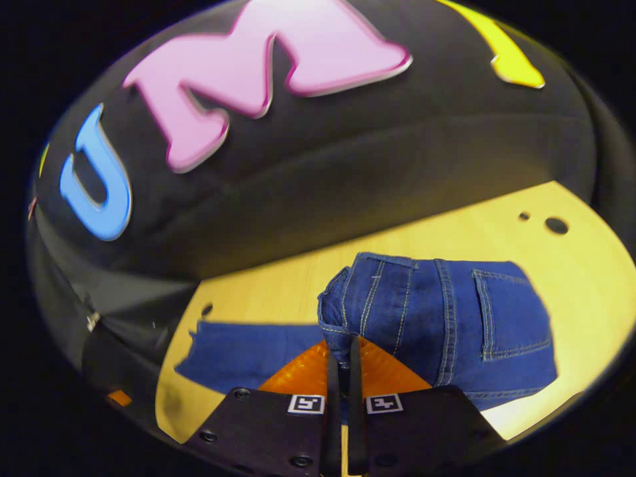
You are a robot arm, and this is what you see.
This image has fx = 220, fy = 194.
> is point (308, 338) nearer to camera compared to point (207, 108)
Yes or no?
no
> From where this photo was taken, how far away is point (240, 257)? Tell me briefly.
Roughly 45.3 cm from the viewpoint.
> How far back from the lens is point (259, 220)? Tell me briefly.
Around 35.6 cm.
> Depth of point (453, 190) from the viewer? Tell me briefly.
About 30.5 cm from the camera.
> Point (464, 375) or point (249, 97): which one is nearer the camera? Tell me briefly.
Point (464, 375) is nearer.
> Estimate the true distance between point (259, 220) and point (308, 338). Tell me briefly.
approx 23.8 cm
